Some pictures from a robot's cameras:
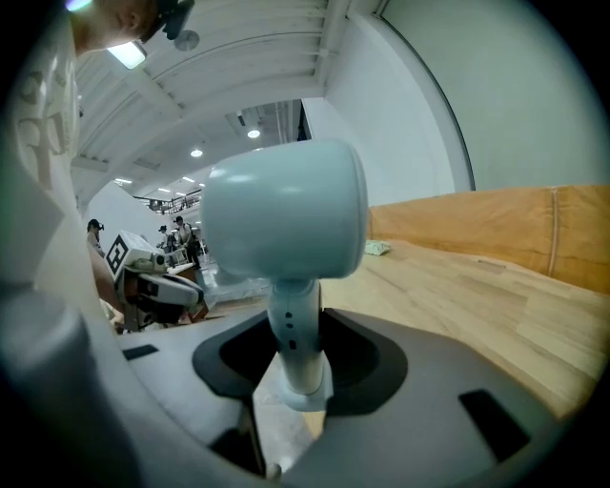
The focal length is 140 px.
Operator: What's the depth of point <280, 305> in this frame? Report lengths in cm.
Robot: 7.8 centimetres.
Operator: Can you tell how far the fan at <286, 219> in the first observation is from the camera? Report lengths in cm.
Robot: 6.2 centimetres.
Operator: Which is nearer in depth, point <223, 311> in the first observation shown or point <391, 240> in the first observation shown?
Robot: Point <391, 240> in the first observation shown.
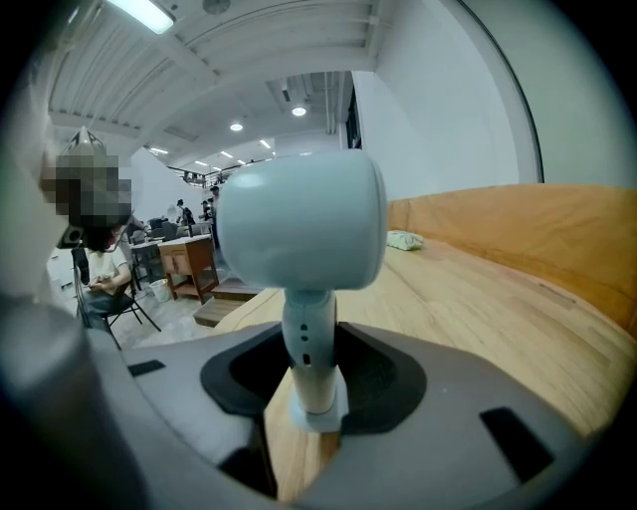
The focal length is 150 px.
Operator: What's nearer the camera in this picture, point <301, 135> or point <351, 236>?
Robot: Point <351, 236>.
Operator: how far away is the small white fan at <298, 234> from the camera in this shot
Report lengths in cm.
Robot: 6.3 centimetres.
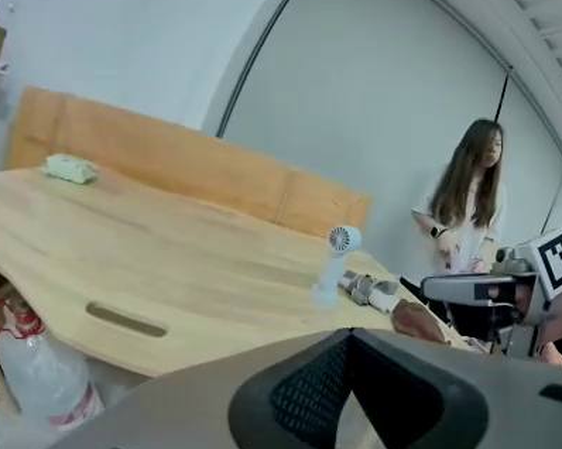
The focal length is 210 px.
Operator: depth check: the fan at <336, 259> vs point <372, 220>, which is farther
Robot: Point <372, 220>.
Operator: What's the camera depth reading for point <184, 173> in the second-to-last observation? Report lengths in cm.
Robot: 451.9 centimetres.
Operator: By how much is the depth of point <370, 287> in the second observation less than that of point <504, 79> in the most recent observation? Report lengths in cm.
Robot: 64.7 centimetres.
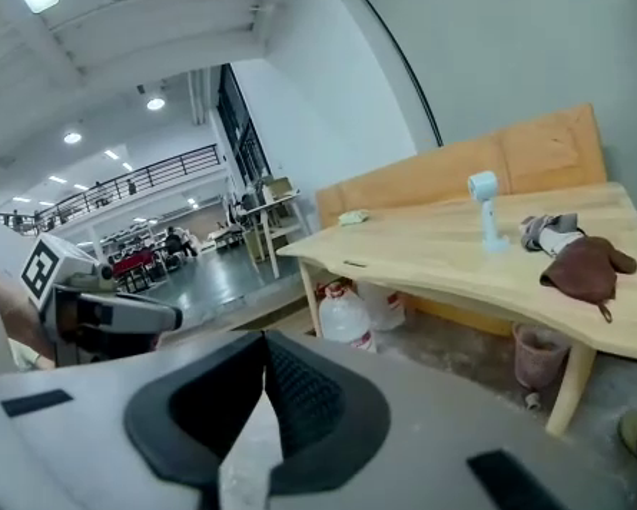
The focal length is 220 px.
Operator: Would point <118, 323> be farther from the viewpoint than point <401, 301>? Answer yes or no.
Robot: No.
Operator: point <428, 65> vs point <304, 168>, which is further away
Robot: Point <304, 168>.
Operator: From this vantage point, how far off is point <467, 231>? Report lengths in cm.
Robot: 63.2 centimetres.
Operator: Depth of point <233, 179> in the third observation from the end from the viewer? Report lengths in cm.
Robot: 6.7 centimetres.
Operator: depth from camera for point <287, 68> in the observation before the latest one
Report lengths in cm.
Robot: 106.5 centimetres.
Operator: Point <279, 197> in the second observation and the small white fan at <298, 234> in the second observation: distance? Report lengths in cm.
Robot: 1.8 centimetres.
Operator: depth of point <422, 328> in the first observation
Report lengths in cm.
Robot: 22.9 centimetres.
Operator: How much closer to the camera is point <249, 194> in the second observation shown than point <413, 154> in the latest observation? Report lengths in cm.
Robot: 110.2 centimetres.
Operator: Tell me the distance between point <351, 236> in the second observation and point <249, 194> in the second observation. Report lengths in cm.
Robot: 5.0 centimetres.
